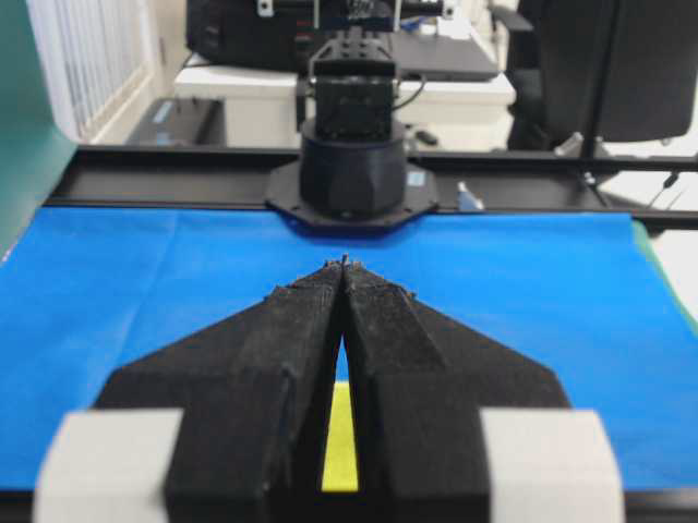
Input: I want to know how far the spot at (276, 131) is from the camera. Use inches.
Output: 63.0 inches.
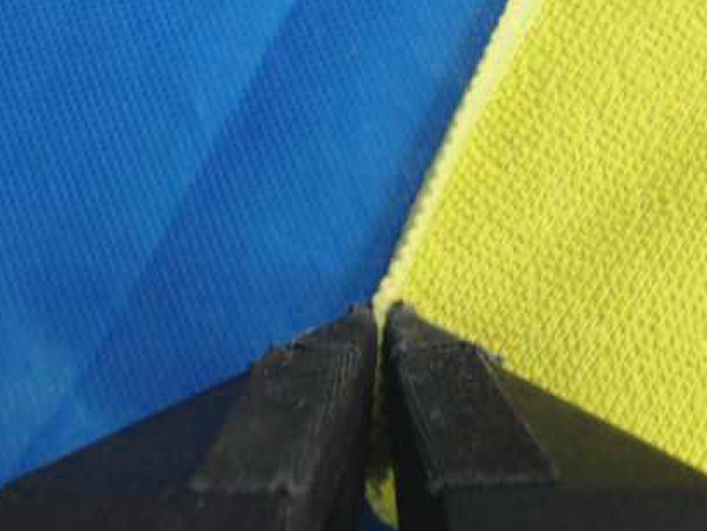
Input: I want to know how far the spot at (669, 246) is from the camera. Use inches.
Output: 6.6 inches.
